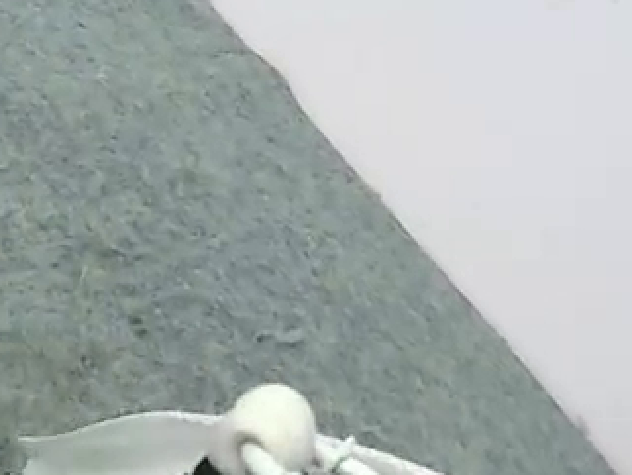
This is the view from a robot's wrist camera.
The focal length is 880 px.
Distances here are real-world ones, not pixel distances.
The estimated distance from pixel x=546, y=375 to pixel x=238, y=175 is 219 millimeters.
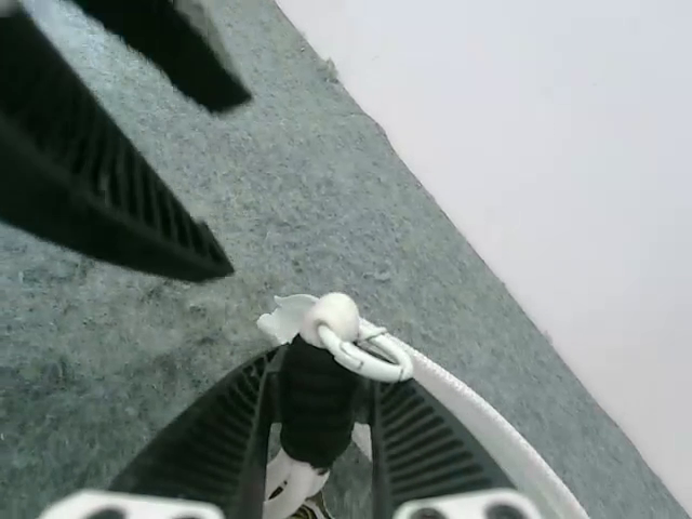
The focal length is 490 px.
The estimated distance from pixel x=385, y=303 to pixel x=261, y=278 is 111 millimeters.
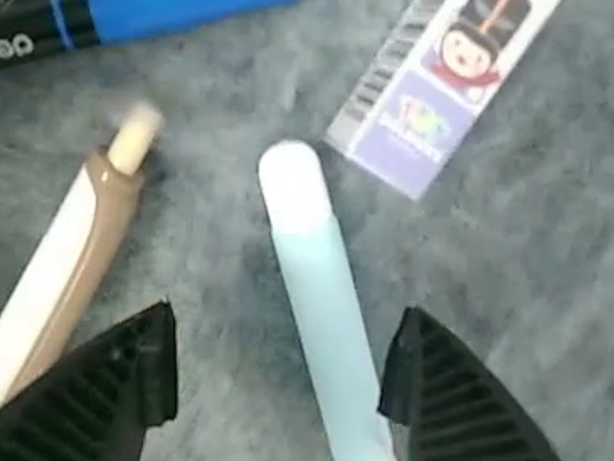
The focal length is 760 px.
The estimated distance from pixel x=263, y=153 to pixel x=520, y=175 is 49 millimeters.
